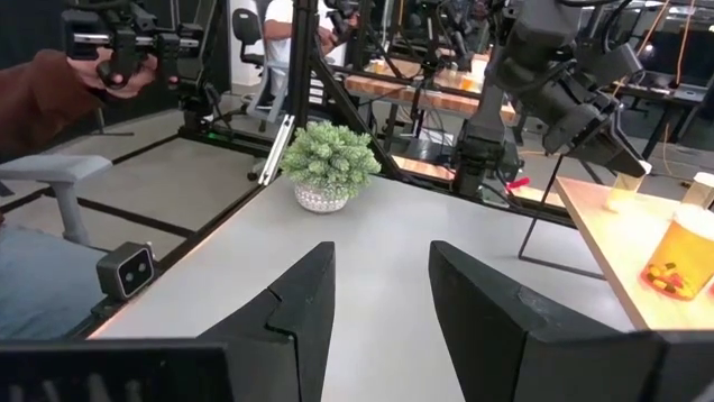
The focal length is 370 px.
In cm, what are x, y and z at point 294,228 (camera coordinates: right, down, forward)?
(-9.7, 4.3, 57.0)

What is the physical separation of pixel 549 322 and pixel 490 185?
0.685 metres

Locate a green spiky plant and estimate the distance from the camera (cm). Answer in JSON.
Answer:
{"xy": [327, 162], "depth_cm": 56.0}

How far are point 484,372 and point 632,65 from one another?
0.440 meters

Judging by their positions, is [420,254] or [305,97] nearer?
[420,254]

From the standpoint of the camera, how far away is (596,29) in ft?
1.264

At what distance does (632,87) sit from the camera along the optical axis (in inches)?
131.74

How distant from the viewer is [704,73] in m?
3.508

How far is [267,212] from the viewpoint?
0.600 meters

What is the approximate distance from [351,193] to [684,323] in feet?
1.363

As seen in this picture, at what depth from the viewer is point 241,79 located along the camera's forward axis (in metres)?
3.747

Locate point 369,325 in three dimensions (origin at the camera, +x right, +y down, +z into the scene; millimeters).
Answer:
(15, 142, 419)

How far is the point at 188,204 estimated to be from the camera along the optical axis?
2.185m

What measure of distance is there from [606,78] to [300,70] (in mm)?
482

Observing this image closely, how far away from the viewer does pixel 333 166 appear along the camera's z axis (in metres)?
0.560

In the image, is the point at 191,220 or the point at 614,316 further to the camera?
the point at 191,220

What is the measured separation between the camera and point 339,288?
465 millimetres

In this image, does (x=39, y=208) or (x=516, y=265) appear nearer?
(x=516, y=265)
